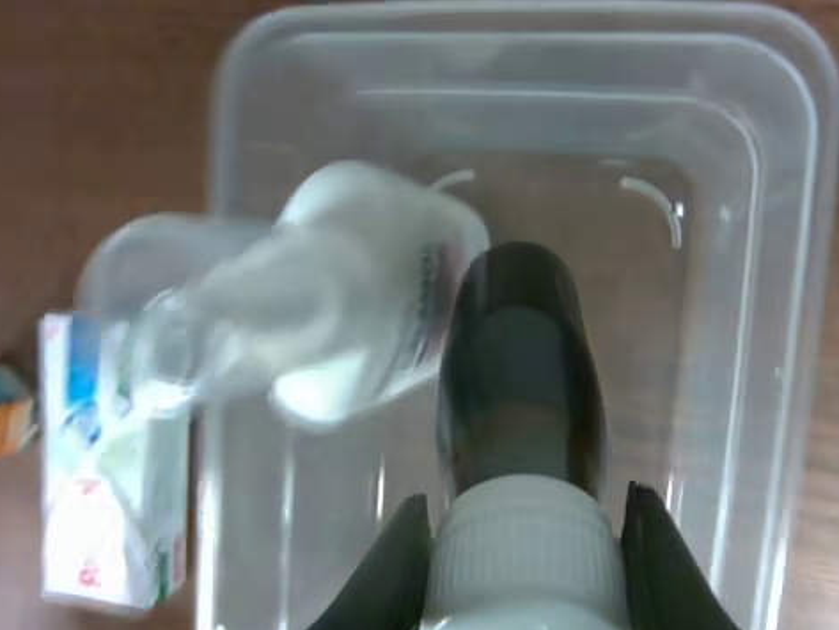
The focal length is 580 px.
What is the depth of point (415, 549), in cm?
7.2
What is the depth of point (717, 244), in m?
0.209
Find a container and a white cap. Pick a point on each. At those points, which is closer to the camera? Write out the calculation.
Container: pixel (623, 121), depth ~ 21.2 cm
White cap: pixel (527, 568), depth ~ 6.6 cm
Depths: 6.6 < 21.2
Closer: white cap
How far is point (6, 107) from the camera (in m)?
0.267
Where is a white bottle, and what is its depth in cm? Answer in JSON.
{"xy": [311, 320], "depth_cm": 10.9}
